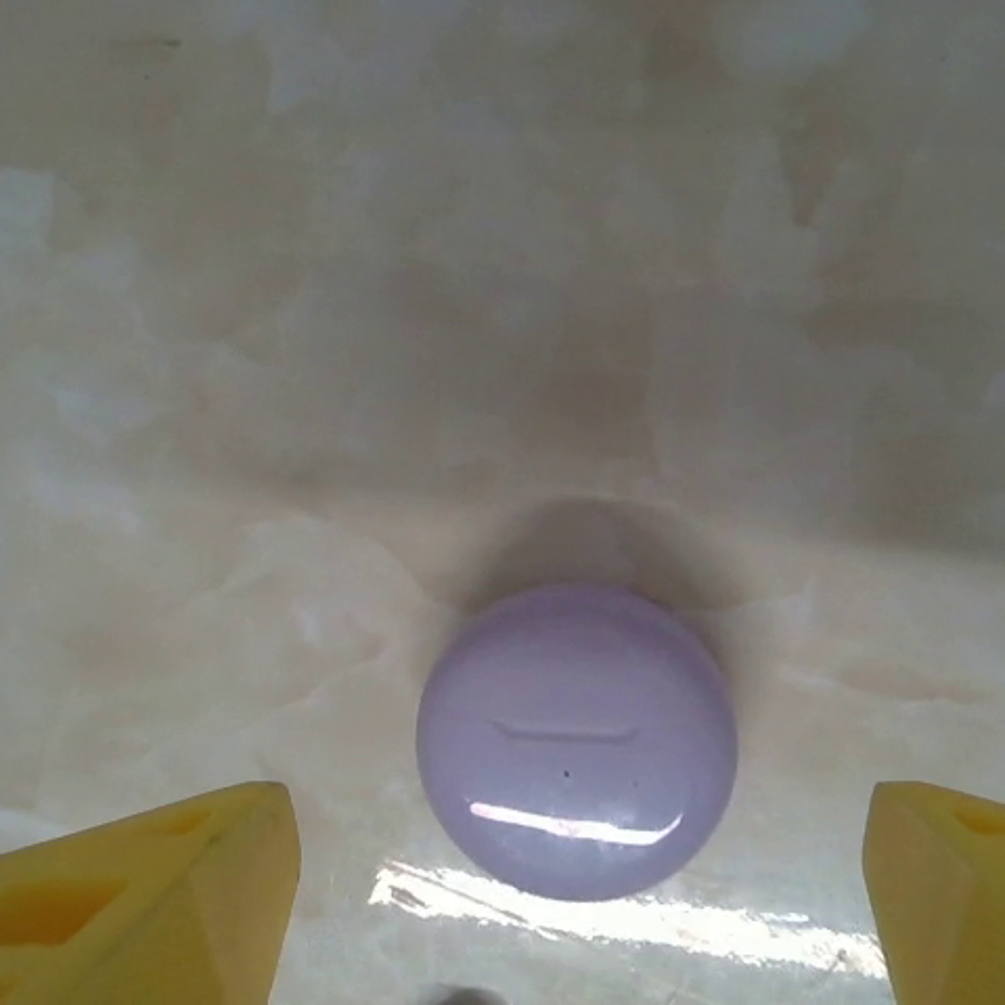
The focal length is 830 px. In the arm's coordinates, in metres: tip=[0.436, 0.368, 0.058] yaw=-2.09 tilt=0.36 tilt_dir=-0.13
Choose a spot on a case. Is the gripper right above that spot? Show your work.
Case: pixel (576, 771)
Where the gripper would land: (606, 734)
Gap right in the image ~ -0.005 m
Gap up in the image ~ -0.006 m
Image right, in the arm's axes = (cos(yaw), sin(yaw)) = (cos(-2.09), sin(-2.09)) = (-0.496, -0.868)
Image up, in the arm's axes = (-sin(yaw), cos(yaw)) = (0.868, -0.496)
Move = gap right * image right + gap up * image up = -0.005 * (-0.496, -0.868) + (-0.006) * (0.868, -0.496) = (-0.003, 0.007) m
New position = tip + move = (0.436, 0.368) + (-0.003, 0.007) = (0.433, 0.375) m
Distance to move = sqrt((-0.003)**2 + 0.007**2) = 0.008 m
Lined up (within 0.02 m)? 0.008 < 0.02, so yes
